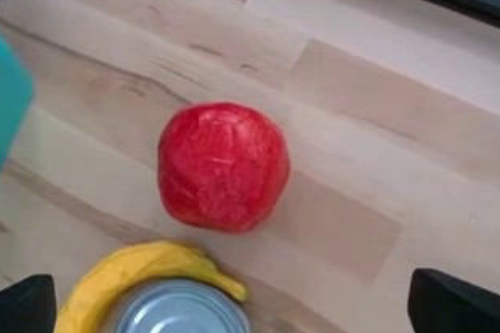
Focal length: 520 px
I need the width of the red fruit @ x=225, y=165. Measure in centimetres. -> 7.3
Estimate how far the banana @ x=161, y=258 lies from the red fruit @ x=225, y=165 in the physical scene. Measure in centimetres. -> 7.9
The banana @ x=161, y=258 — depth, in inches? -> 12.7
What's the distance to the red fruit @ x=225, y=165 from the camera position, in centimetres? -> 27.7
